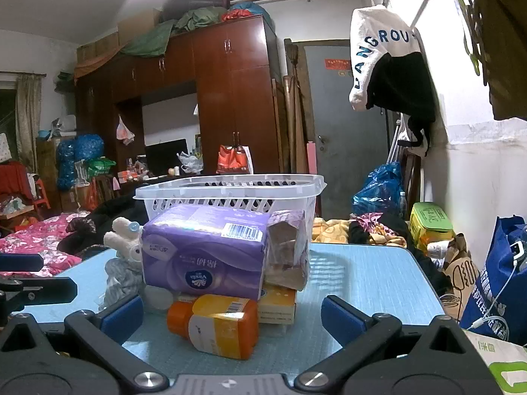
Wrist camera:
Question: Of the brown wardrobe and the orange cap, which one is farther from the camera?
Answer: That's the brown wardrobe.

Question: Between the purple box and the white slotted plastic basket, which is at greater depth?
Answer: Farther: the white slotted plastic basket

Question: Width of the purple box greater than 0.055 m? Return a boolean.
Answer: True

